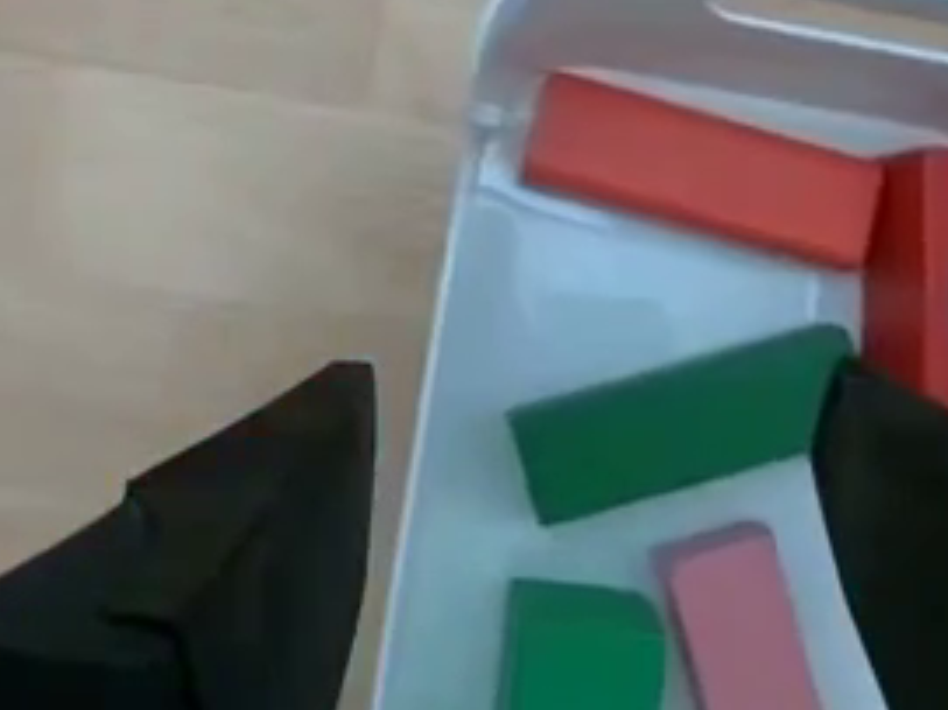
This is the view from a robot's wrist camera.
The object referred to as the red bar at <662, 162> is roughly 8 centimetres long.
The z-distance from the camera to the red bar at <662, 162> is 24 centimetres.
